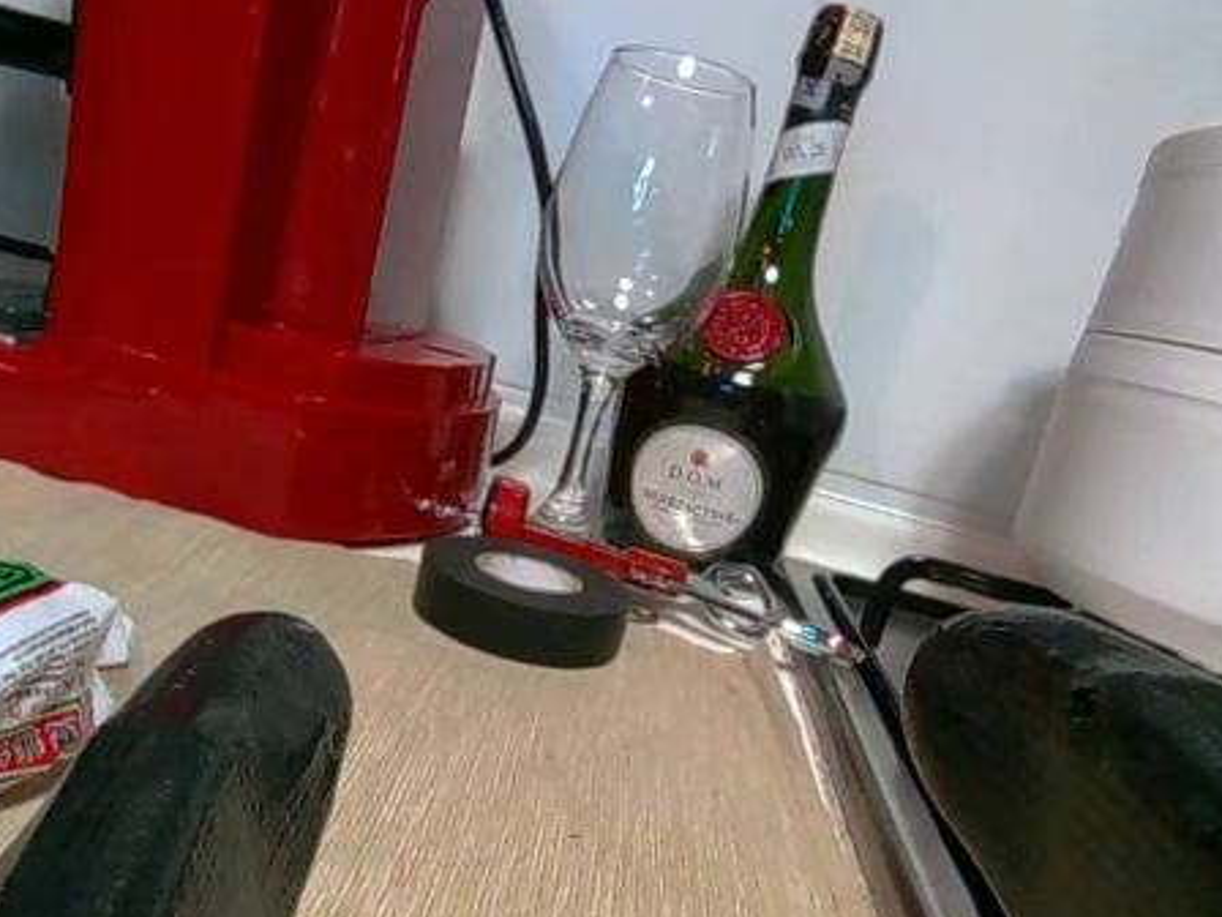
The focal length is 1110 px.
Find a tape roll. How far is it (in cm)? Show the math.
Position in the image: (519, 601)
Edge pixels: (418, 576), (624, 628)
Apparent size = √((624 − 418)² + (628 − 576)²) = 212 px
True size ≈ 6.8 cm
Depth = focal length × true size ÷ apparent size = 1110 × 6.8 ÷ 212 = 35.6 cm
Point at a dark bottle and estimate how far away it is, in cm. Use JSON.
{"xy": [724, 438], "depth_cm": 46.4}
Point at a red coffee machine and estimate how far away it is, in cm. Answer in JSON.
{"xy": [197, 356], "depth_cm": 38.2}
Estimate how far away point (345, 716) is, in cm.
10.5
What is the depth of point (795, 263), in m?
0.471
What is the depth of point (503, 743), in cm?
27.5
